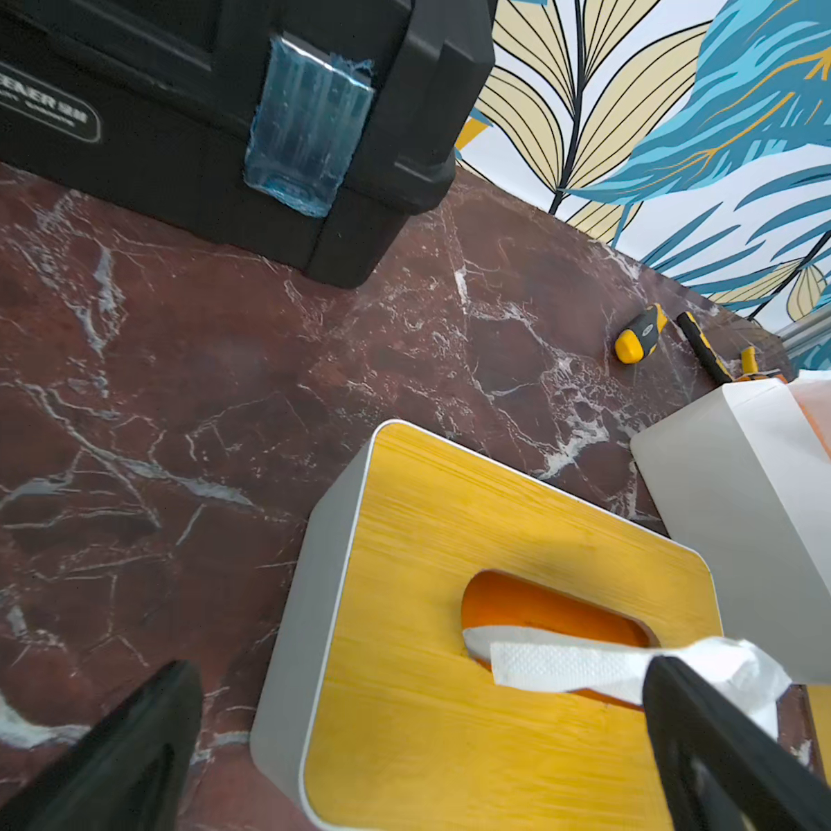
Where's the toolbox at x=115, y=96 relative to you, gripper frame, all three ways? No need to be exact.
It needs 0.14 m left, 0.11 m up and 0.20 m forward.
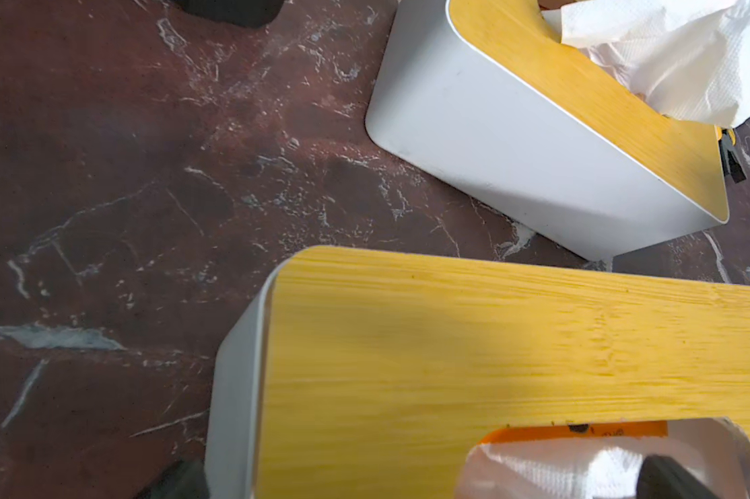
Where's the white tissue paper at x=675, y=38 relative to you, gripper frame, all three ways? No need to be exact.
It needs 0.13 m right, 0.06 m up and 0.18 m forward.
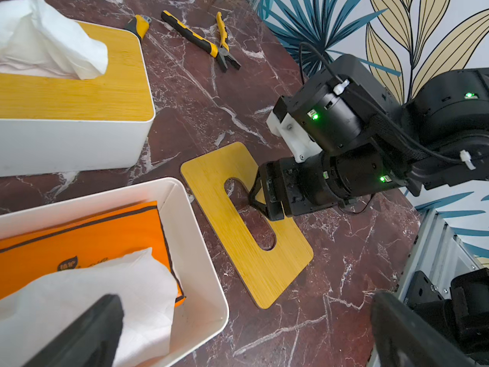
Where's the white tissue box at x=201, y=316 relative to you, gripper frame, all three ways? No need to be exact.
It needs 0.04 m left, 0.14 m down and 0.09 m forward.
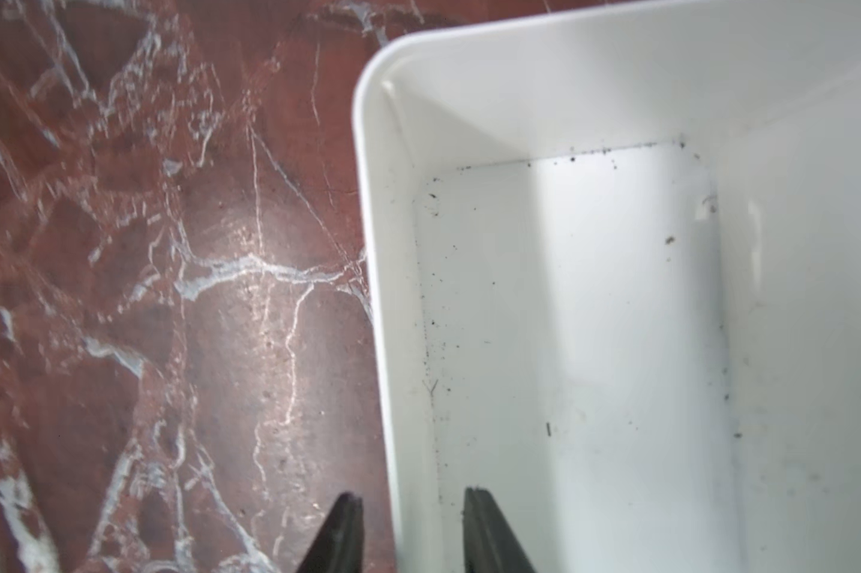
Where's the white box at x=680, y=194 relative to you, gripper frame, all three ways? No need to be exact.
It needs 0.11 m right, 0.04 m up and 0.10 m forward.
